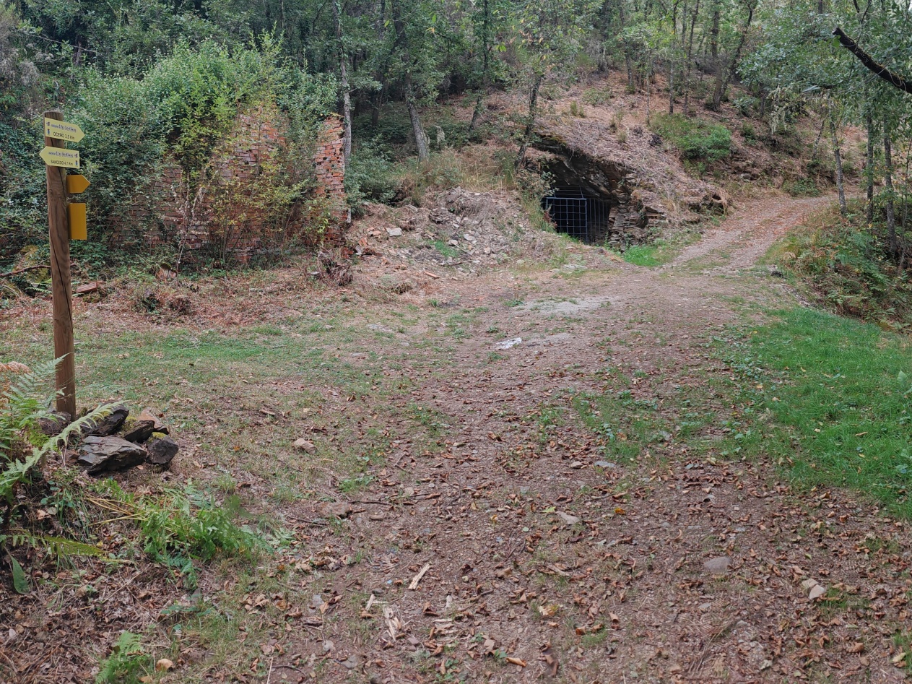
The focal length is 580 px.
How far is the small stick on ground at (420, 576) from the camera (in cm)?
381.2
